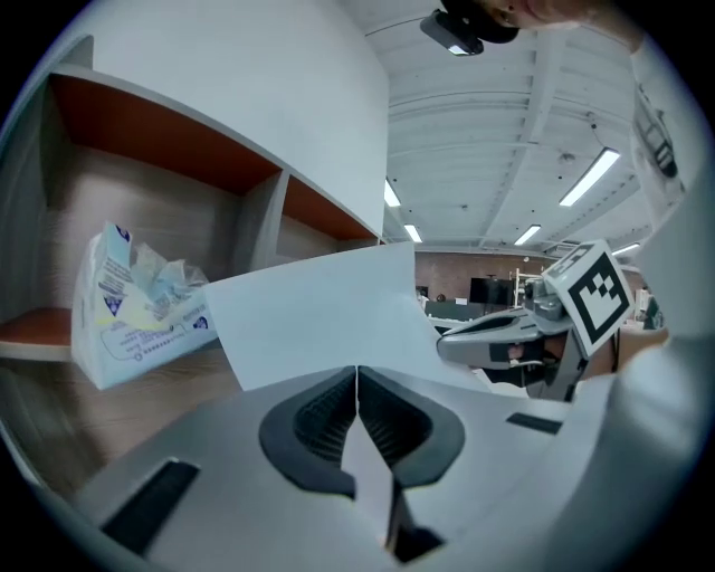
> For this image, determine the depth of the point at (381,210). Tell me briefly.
Relative to the camera, the point at (381,210) sits at a depth of 797 mm.
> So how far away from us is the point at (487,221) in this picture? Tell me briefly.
From where the picture was taken, the point at (487,221) is about 3063 mm away.
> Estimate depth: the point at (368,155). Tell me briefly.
Measured from the camera, the point at (368,155) is 638 mm away.
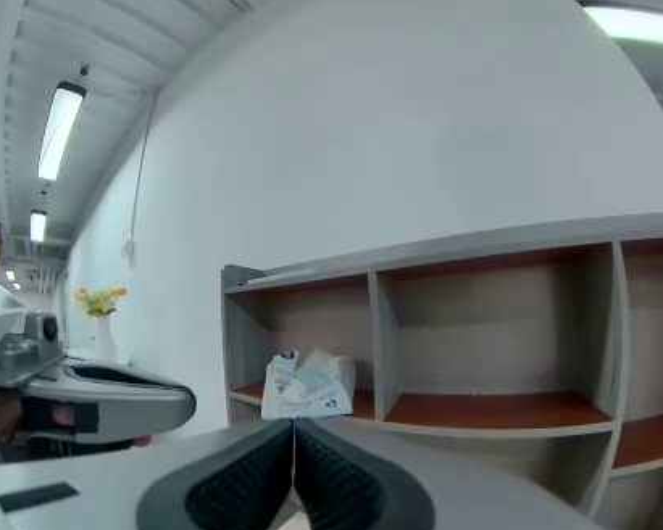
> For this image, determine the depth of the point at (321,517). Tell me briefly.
Relative to the camera, the point at (321,517) sits at a depth of 65 mm.
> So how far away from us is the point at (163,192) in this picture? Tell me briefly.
From where the picture was taken, the point at (163,192) is about 980 mm away.
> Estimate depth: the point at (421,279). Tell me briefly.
Measured from the camera, the point at (421,279) is 424 mm away.
